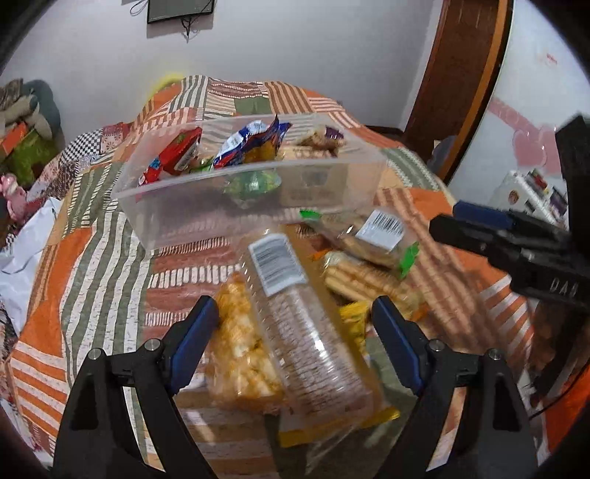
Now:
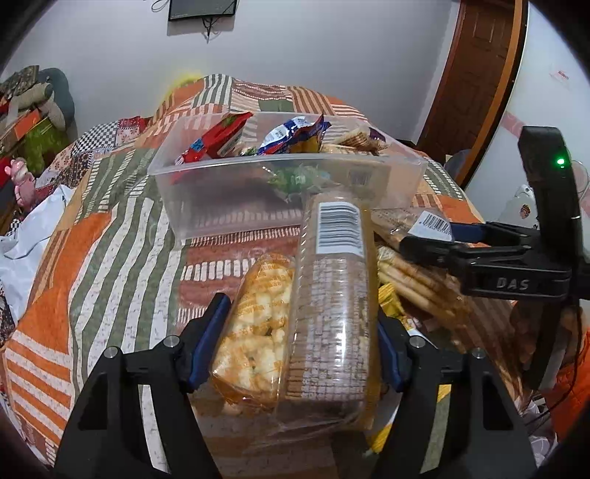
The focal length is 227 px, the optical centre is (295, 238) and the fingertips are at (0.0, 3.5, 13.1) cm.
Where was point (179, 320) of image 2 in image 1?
[146, 324]
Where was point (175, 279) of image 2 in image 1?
[144, 287]
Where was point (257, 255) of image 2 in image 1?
[213, 263]
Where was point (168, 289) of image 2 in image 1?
[138, 297]
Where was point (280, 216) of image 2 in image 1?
[238, 222]
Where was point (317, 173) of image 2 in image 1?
[271, 177]
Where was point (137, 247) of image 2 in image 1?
[114, 258]
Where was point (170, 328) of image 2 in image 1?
[140, 330]
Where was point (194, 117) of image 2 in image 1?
[161, 129]
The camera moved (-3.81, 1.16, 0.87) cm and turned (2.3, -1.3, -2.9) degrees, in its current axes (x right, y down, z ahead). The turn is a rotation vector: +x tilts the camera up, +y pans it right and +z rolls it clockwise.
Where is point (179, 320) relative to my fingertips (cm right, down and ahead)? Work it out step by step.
Same point in image 1: (146, 324)
Lens distortion: too large to triangulate
Depth by eye: about 13.1 cm
Right of the camera: about -7.8 cm
Down from the camera: about 5.6 cm
From the fingertips = (right, down, depth) - fingertips = (-7.8, 5.6, 13.1) - (0.0, 3.5, 13.1) = (-7.8, 2.1, 0.0) cm
If I closed now, would that point be between the fingertips? no
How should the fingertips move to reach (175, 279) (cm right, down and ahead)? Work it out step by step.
Same point in image 1: (144, 287)
Lens distortion: too large to triangulate
Depth by eye: about 15.4 cm
Right of the camera: about -9.2 cm
Down from the camera: about 3.1 cm
From the fingertips = (right, down, depth) - fingertips = (-9.2, 3.1, 15.4) - (0.0, 3.5, 13.1) = (-9.2, -0.4, 2.3) cm
If I closed now, would that point be between the fingertips? no
